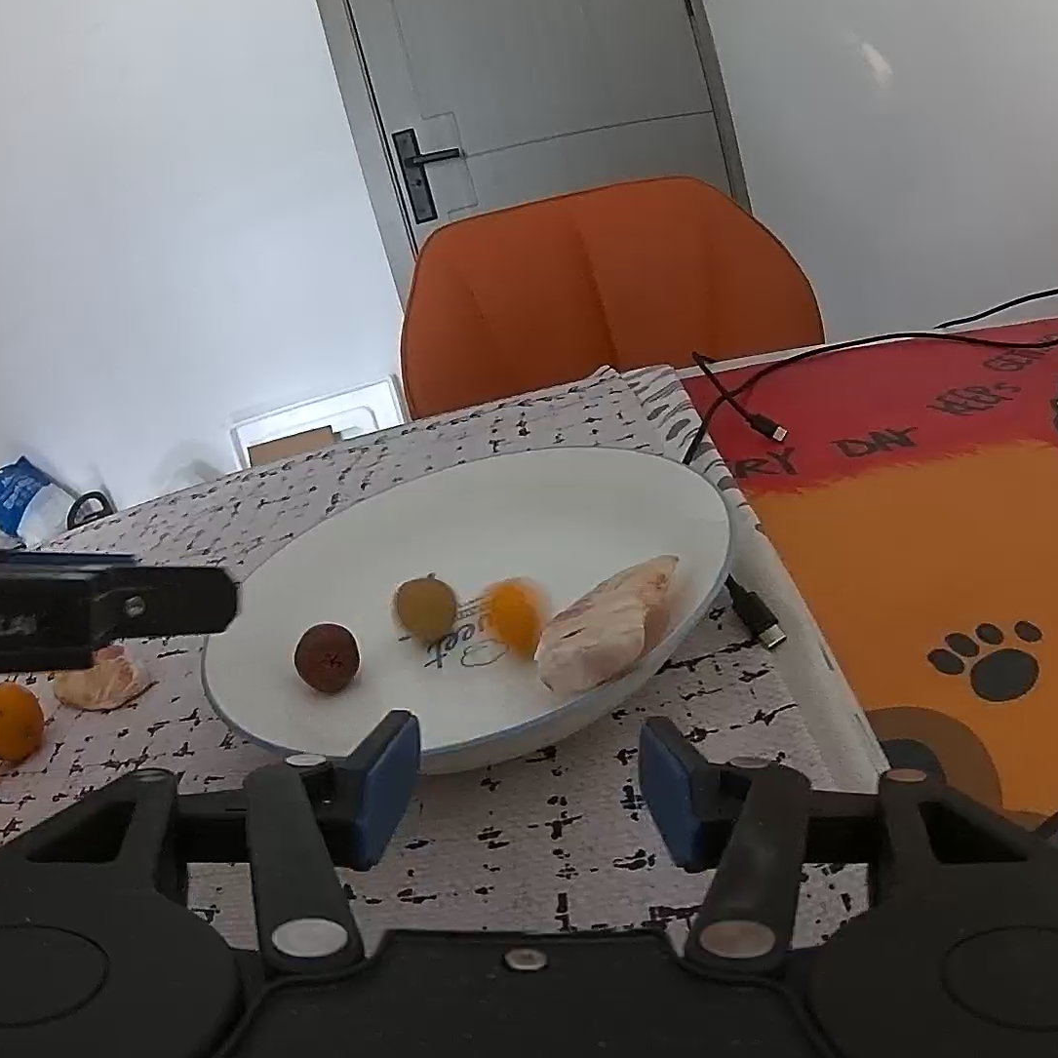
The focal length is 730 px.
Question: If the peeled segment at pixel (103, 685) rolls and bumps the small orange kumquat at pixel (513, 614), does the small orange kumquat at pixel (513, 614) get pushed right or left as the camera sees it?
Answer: right

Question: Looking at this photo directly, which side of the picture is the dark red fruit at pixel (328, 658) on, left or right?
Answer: left

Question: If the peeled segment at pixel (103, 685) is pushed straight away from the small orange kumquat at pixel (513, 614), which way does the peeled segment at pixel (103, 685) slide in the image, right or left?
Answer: left

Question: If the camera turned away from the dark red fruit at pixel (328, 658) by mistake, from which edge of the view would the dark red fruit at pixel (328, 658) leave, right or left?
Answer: left

